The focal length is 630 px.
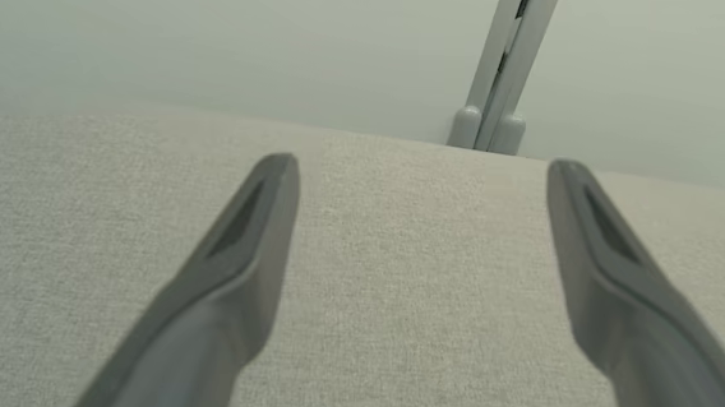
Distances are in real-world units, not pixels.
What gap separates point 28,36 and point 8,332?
634mm

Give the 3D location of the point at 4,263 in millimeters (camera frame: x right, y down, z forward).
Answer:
(-180, 30, 327)

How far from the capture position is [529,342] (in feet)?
1.144

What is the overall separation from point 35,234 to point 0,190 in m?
0.046

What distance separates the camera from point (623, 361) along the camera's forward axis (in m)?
0.076

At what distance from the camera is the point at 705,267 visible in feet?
1.455

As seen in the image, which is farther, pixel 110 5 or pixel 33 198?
pixel 110 5

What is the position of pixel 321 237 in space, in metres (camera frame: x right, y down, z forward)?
(-0.025, 0.020, 0.386)

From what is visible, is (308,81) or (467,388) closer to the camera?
(467,388)

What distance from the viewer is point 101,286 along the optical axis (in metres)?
0.325

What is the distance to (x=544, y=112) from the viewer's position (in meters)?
0.915

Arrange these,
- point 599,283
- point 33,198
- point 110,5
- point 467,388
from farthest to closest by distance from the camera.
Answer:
1. point 110,5
2. point 33,198
3. point 467,388
4. point 599,283

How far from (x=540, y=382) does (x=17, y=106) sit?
39.4 cm

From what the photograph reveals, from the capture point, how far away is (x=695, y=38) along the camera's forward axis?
843 millimetres

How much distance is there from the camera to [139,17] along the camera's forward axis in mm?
795

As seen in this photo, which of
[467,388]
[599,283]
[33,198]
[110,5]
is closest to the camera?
[599,283]

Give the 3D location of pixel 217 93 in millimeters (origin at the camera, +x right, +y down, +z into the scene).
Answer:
(-198, -153, 863)

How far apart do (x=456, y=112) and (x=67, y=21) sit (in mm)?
534

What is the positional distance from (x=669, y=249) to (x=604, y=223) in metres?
0.414

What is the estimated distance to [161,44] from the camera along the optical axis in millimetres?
817

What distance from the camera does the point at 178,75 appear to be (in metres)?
0.845

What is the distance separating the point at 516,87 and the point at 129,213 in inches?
25.54
